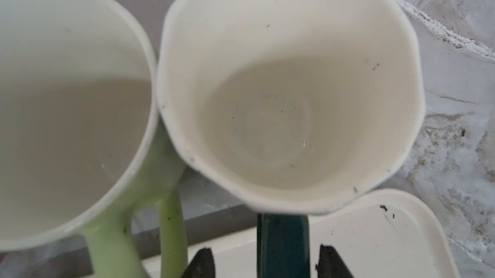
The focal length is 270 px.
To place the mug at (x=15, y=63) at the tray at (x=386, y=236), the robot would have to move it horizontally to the right in the image.
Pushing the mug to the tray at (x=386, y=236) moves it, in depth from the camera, farther
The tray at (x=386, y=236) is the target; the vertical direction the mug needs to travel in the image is down.
